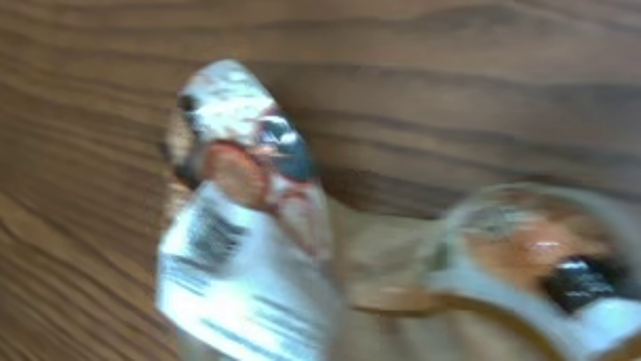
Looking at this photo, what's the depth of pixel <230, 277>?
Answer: 16.0 centimeters.
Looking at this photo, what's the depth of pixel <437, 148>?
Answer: 20.5 centimeters.
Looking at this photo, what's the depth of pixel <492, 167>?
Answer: 20.0 centimeters.
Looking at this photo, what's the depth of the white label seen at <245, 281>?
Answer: 16.0 centimeters.
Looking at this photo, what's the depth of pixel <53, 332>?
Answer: 24.8 centimeters.
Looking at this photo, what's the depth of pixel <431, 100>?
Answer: 20.7 centimeters.
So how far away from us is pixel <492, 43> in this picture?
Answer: 20.2 centimeters.
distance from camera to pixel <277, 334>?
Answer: 15.6 centimeters.
